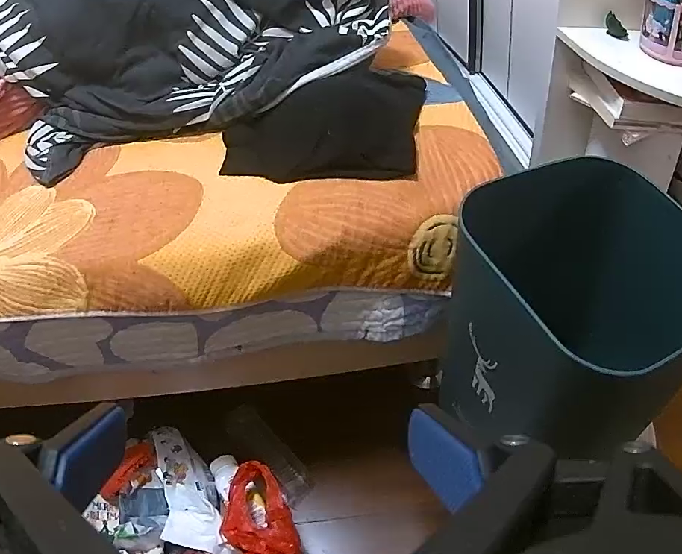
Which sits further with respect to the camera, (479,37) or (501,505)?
(479,37)

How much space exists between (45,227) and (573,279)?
0.61m

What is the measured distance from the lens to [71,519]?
6.3cm

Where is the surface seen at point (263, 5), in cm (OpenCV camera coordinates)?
(-9.5, -36.5, 68.0)

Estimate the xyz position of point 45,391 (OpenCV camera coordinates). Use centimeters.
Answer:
(-37.9, 15.0, 63.5)

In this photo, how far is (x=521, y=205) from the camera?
514 mm

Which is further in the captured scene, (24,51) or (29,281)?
(24,51)

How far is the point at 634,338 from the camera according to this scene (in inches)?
21.86

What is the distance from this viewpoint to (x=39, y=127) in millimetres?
677

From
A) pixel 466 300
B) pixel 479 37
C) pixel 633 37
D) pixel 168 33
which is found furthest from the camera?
pixel 479 37

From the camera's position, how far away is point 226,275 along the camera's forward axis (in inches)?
21.71

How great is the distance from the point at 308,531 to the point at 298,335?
0.29 metres

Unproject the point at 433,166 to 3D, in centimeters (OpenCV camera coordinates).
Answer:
(10.2, -12.0, 59.8)

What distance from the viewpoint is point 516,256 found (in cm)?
55.7

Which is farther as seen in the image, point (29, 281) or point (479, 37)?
point (479, 37)

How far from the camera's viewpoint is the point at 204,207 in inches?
22.95

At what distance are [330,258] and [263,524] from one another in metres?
0.35

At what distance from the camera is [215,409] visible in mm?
836

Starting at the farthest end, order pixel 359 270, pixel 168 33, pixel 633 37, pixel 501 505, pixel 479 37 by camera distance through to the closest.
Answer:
pixel 479 37 > pixel 633 37 > pixel 168 33 > pixel 359 270 > pixel 501 505

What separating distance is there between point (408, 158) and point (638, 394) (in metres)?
0.35

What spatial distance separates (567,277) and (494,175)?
0.460 ft

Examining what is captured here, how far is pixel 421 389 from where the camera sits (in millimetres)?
864

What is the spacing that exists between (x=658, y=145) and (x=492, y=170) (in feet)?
1.51
